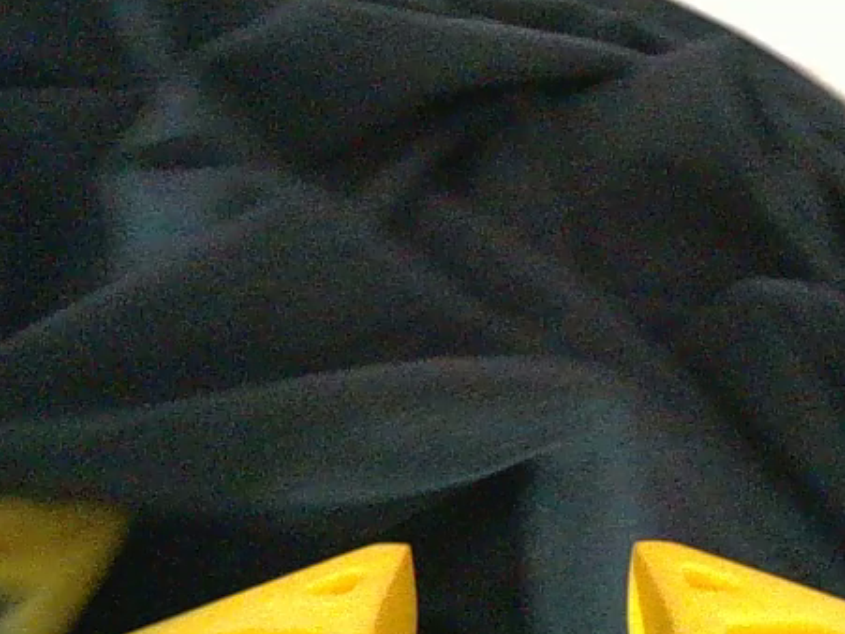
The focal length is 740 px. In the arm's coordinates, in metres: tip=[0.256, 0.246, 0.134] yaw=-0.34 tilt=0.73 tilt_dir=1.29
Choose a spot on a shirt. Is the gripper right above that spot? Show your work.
Shirt: pixel (480, 227)
Where the gripper would land: (542, 542)
Offset right in the picture ~ -0.012 m
Offset up in the picture ~ 0.074 m
Picture right, in the arm's axes = (cos(yaw), sin(yaw)) = (cos(-0.34), sin(-0.34)) = (0.943, -0.333)
Picture up, in the arm's axes = (-sin(yaw), cos(yaw)) = (0.333, 0.943)
Move = offset right * picture right + offset up * picture up = -0.012 * (0.943, -0.333) + 0.074 * (0.333, 0.943) = (0.013, 0.074) m
New position = tip + move = (0.256, 0.246) + (0.013, 0.074) = (0.269, 0.320) m
Length of the move = sqrt(0.013**2 + 0.074**2) = 0.075 m
Lined up (within 0.02 m)? 0.075 >= 0.02, so no
